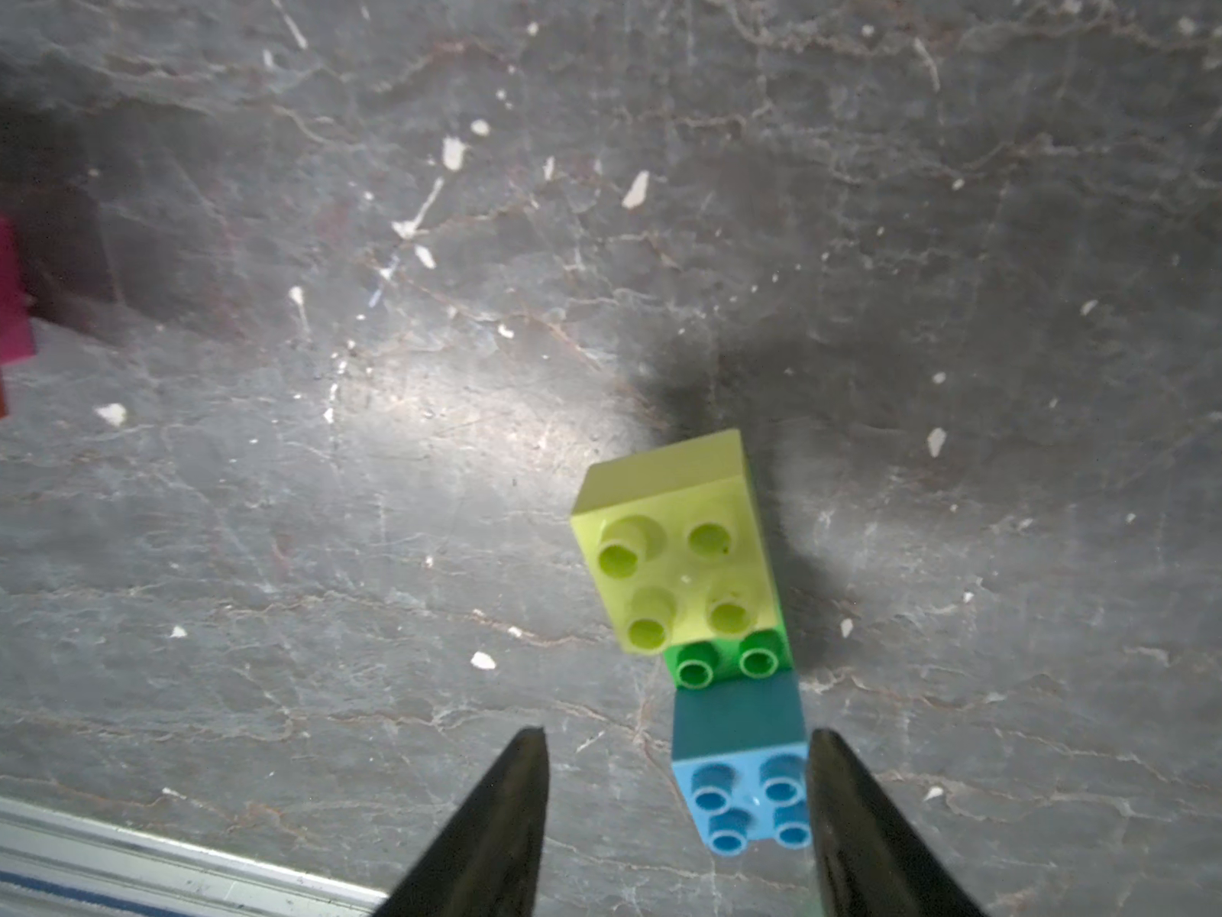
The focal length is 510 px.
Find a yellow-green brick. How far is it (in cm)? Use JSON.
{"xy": [667, 529], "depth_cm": 9.0}
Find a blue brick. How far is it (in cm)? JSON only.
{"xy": [738, 740], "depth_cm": 11.8}
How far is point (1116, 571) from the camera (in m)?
0.136
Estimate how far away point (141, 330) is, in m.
0.121
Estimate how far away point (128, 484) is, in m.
0.140
